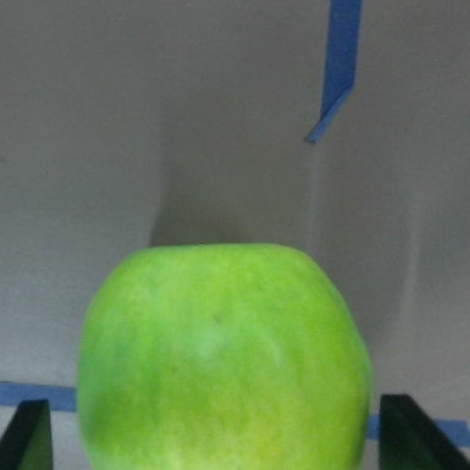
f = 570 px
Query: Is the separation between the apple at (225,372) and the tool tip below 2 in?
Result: yes
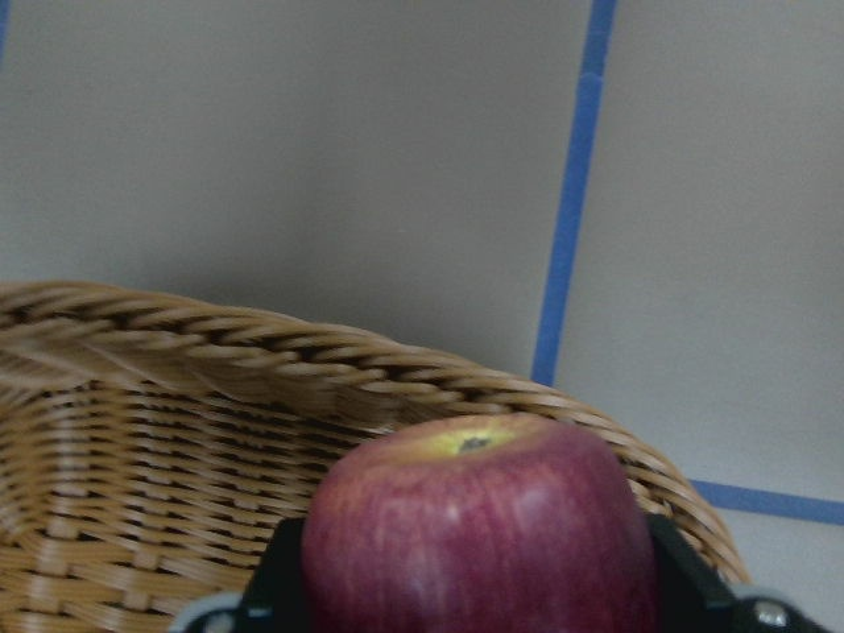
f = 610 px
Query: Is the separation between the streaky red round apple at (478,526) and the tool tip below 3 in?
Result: yes
